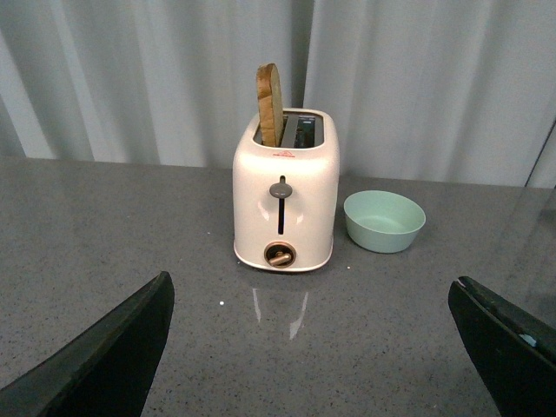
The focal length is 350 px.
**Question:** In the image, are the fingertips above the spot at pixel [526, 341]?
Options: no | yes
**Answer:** yes

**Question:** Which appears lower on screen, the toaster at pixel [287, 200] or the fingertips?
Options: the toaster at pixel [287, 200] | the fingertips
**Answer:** the fingertips

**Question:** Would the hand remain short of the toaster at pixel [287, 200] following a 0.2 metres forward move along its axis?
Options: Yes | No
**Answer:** Yes

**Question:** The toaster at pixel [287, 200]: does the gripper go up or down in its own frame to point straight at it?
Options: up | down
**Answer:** down

